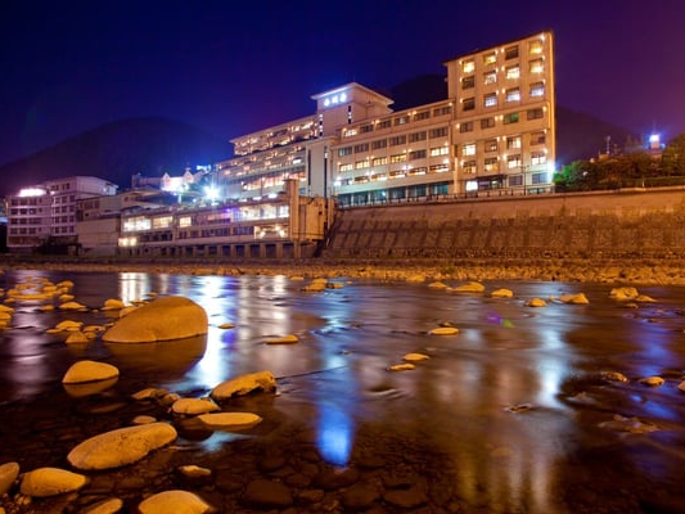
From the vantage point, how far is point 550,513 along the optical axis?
12.8 ft

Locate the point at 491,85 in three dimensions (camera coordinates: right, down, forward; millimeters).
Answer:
(23429, -26931, 69695)

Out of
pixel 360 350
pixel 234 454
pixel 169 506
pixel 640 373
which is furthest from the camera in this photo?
pixel 360 350

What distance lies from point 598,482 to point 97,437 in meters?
5.41

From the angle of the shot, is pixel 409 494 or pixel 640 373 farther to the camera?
pixel 640 373

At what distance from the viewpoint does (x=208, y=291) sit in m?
30.7

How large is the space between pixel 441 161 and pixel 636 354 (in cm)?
6674

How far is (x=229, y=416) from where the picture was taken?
625 cm

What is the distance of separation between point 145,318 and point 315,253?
192 feet

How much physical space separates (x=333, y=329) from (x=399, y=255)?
148 feet

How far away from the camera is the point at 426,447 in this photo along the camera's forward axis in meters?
5.32

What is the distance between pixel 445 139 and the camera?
7351 cm

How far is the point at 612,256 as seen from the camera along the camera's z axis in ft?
144

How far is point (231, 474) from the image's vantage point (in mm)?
4721

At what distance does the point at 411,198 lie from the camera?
68.4 metres

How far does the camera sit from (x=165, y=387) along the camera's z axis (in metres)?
8.09

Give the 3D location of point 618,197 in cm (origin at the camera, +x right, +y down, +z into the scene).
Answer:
(3112, -673, 4944)

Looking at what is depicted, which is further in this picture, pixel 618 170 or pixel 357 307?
pixel 618 170

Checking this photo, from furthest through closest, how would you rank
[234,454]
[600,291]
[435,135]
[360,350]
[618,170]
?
[435,135], [618,170], [600,291], [360,350], [234,454]

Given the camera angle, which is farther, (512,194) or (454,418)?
(512,194)

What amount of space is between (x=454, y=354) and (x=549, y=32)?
69.3 m

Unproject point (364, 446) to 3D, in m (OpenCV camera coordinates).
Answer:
(0.27, 2.28, 5.41)

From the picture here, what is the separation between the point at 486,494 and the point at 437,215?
59.1 metres
